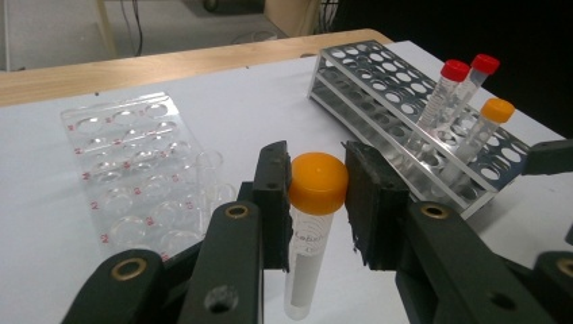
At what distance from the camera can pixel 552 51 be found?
806 mm

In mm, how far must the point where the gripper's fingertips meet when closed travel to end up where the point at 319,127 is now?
267

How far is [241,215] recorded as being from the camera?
0.072m

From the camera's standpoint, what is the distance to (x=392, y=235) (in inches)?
3.14

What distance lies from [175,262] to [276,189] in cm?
3.0

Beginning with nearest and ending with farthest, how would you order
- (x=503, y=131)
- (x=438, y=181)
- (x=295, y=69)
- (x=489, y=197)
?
1. (x=489, y=197)
2. (x=438, y=181)
3. (x=503, y=131)
4. (x=295, y=69)

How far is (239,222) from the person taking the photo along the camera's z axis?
0.226 feet

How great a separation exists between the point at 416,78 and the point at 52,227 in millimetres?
394

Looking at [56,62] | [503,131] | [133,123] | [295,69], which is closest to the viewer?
[133,123]

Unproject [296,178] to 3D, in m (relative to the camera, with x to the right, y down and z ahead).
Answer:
(0.003, 0.005, 0.095)

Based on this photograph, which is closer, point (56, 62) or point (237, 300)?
point (237, 300)

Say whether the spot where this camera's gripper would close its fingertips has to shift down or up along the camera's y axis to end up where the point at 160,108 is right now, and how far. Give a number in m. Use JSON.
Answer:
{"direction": "up", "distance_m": 0.051}

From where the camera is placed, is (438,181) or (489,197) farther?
(438,181)

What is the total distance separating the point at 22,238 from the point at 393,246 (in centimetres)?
26.9

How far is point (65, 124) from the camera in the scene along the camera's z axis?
209mm

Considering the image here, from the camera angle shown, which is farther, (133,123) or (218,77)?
(218,77)

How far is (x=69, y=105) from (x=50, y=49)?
1.643m

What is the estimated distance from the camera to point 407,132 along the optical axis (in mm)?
322

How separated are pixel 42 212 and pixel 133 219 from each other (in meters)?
0.123

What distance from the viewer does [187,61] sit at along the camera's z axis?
454 mm

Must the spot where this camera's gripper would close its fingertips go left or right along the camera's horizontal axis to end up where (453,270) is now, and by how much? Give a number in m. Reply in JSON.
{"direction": "right", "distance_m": 0.021}

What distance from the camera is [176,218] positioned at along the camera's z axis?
17.7cm

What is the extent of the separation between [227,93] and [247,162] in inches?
4.81

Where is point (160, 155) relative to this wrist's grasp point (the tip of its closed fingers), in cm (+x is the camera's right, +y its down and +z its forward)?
(-9.9, -1.2, 9.5)

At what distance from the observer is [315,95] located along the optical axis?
39.7 cm

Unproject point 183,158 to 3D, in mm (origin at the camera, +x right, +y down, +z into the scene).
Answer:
(-74, -3, 210)

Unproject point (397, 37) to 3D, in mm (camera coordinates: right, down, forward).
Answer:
(464, -521, 1213)
